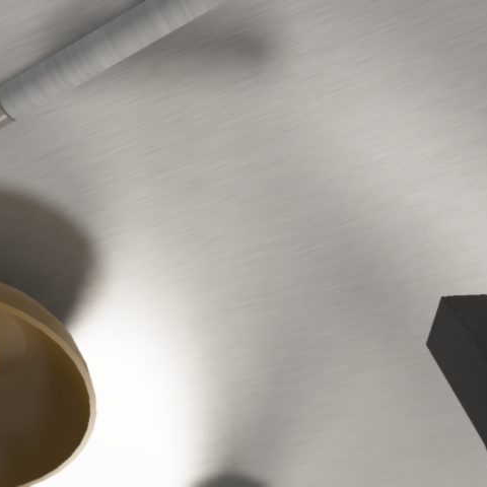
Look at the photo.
**Question:** What left-right shift would put the TCP in line with the bowl seen at 24,381 in m? Leave out the unit. Positive means right.
**Answer:** -0.083

**Question:** What left-right shift would put the TCP in line with the marker seen at 84,60 in m? Leave out the unit. Count right as positive.
**Answer:** -0.037

**Question:** What left-right shift would put the TCP in line with the surface at 274,481 in m? Leave out the unit. Positive means right.
**Answer:** +0.061

**Question:** What left-right shift would put the TCP in line with the surface at 212,458 in m? Leave out the unit. Count right as positive.
**Answer:** +0.020

